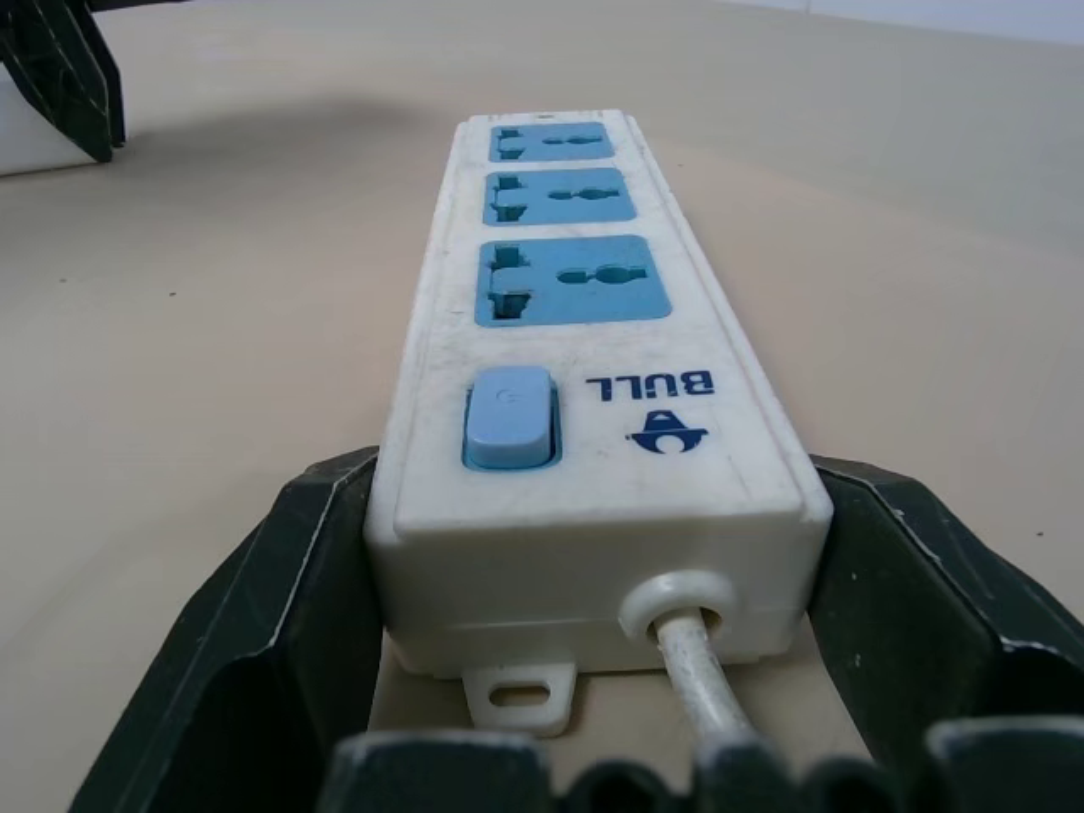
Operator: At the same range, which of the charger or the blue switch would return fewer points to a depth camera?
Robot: The blue switch.
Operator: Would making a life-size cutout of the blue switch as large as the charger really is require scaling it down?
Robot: No.
